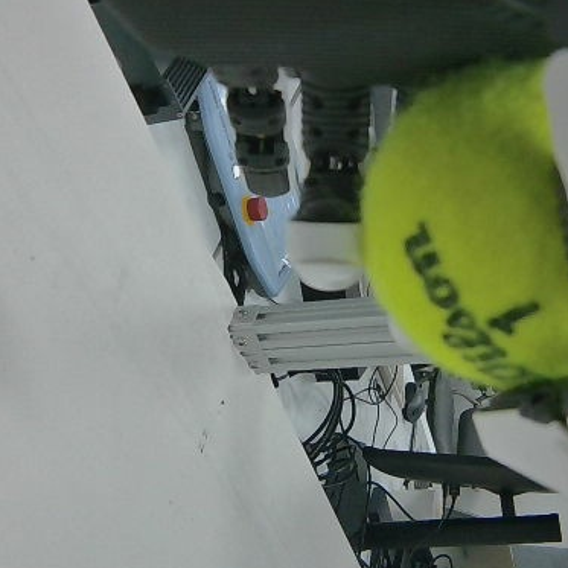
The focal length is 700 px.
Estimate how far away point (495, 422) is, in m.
0.12
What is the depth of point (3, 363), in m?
0.37
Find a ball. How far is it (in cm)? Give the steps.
Pixel: (469, 247)
Edges: (439, 82), (493, 388)
Apparent size = √((493 - 439)² + (388 - 82)²) = 311 px
Real size ≈ 5.1 cm
Distance = focal length × real size / apparent size = 700 × 5.1 / 311 = 11.5 cm
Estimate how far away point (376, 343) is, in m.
0.59
